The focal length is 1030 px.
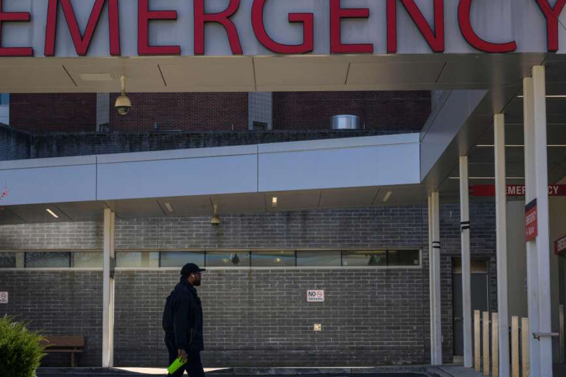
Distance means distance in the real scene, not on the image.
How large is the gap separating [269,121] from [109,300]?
17.1m

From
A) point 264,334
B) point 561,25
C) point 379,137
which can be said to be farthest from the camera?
point 264,334

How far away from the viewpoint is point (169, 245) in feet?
90.3

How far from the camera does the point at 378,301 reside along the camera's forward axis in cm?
2732

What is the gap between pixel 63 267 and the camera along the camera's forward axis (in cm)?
2759

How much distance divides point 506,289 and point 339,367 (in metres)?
10.4

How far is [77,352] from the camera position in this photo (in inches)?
1059

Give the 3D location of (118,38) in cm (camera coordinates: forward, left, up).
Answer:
(1227, 198, 180)

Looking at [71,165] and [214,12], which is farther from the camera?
[71,165]

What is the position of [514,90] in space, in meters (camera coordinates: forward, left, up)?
(14.10, -3.15, 1.33)

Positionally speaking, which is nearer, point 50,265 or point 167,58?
point 167,58

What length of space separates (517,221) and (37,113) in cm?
2251

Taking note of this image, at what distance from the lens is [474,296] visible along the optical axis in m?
28.2

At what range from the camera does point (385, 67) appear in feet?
42.6

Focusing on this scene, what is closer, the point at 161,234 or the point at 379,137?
the point at 379,137

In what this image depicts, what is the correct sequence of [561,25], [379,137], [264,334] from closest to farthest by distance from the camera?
[561,25] < [379,137] < [264,334]

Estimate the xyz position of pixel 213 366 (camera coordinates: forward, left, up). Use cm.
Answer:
(2674, 180, -466)

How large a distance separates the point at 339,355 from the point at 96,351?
6484mm

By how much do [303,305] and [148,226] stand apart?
4.68 metres

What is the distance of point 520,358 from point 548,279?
4200 millimetres

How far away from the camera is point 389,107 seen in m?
41.9

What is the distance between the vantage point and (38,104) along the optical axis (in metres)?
41.8

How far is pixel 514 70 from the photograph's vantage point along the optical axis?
13074 mm
